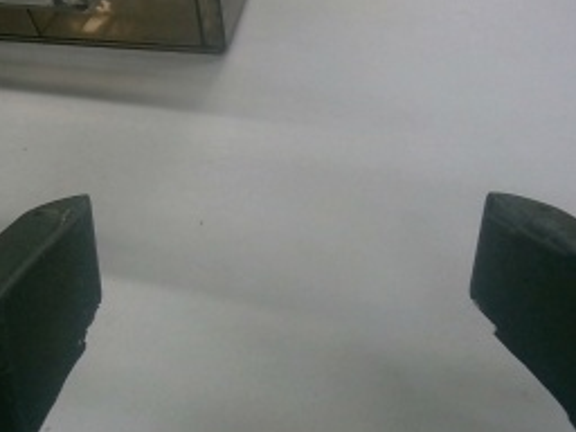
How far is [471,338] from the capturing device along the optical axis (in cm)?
13.2

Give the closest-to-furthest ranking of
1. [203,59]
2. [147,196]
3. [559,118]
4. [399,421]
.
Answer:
[399,421]
[147,196]
[559,118]
[203,59]

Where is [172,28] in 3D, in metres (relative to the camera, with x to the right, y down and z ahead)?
(-0.048, -0.078, 0.200)

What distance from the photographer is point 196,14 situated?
0.193 meters

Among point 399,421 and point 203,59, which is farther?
point 203,59

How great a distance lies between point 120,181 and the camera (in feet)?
0.533

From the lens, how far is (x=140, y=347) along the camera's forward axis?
12.8 cm

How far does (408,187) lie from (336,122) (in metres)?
0.038

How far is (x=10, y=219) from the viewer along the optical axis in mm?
157

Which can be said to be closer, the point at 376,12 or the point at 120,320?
the point at 120,320

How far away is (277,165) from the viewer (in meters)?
0.168

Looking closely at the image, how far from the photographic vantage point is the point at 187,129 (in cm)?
17.8

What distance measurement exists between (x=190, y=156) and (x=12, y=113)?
7.7 centimetres

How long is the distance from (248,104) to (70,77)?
0.076m

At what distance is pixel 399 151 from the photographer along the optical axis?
172 mm

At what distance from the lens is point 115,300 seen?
5.34 inches

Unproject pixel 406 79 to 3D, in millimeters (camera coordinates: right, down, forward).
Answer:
(46, -53, 195)

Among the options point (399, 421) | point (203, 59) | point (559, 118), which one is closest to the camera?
point (399, 421)

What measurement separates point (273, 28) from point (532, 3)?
0.117m

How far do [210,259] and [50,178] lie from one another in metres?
0.067

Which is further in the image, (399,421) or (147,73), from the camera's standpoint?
(147,73)

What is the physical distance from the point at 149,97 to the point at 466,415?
0.152 meters

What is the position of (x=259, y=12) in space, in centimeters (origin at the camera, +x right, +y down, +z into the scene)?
(-1.3, -9.3, 22.5)
